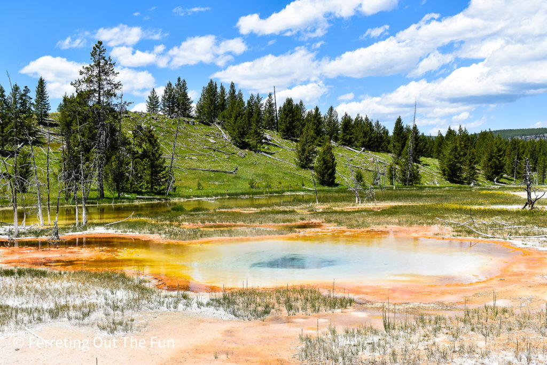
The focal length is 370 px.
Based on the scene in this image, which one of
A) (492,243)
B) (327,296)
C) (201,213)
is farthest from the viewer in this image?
(201,213)

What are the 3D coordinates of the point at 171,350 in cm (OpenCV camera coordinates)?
(-206, 339, 754)

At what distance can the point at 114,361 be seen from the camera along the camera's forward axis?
704 centimetres

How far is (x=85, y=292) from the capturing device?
1160cm

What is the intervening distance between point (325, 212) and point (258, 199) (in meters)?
21.1

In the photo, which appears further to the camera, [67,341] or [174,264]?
[174,264]

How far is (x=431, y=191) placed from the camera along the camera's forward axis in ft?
237

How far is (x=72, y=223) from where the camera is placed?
30828 millimetres

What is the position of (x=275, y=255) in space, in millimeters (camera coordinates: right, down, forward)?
(122, 3691, 19000)

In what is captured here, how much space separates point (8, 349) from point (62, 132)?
3418 centimetres

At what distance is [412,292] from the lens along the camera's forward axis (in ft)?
40.1

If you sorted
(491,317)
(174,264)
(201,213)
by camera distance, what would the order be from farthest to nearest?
(201,213) → (174,264) → (491,317)

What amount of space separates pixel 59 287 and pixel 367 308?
974 cm

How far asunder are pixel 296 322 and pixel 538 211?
109 feet

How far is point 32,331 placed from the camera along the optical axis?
27.6ft

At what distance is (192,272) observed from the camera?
1545 centimetres

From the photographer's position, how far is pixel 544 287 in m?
12.1

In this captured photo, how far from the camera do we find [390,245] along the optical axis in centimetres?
2134

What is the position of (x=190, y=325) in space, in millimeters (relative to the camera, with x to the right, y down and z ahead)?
(-2019, 3489, 9148)

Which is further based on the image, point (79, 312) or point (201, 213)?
point (201, 213)

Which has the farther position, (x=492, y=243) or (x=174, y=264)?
(x=492, y=243)

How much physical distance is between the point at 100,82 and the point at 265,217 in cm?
3923

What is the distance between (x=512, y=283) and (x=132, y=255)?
54.5 feet
